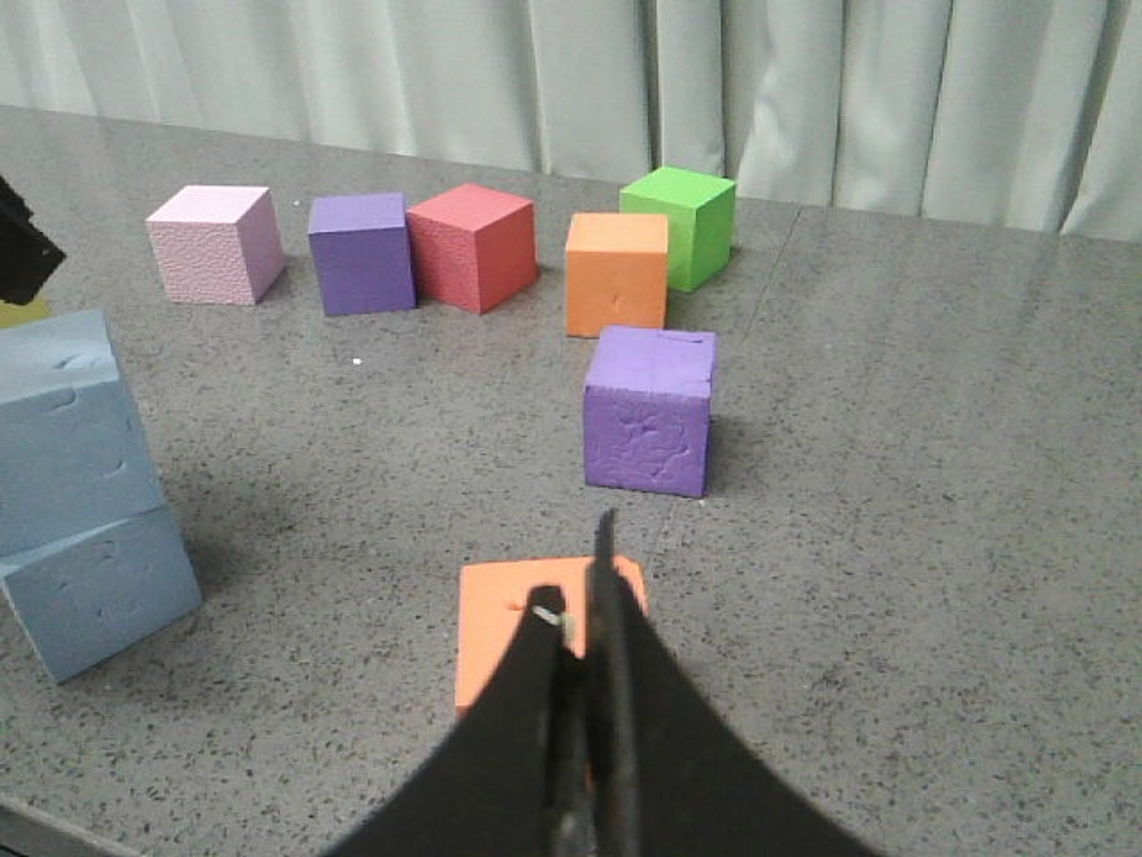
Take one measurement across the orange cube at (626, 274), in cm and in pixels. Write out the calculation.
Actual span ~ 6.0 cm
Endpoints: (566, 274), (666, 274)
Span in the image = 666 - 566 = 100 px
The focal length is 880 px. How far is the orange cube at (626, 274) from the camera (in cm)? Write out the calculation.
Depth = focal length * actual span / span in the image = 880 * 6.0 / 100 = 52.8 cm
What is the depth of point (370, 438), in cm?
47.5
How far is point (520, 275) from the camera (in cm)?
60.6
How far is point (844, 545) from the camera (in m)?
0.401
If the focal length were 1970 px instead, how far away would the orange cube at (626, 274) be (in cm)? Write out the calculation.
Depth = focal length * actual span / span in the image = 1970 * 6.0 / 100 = 118.2 cm
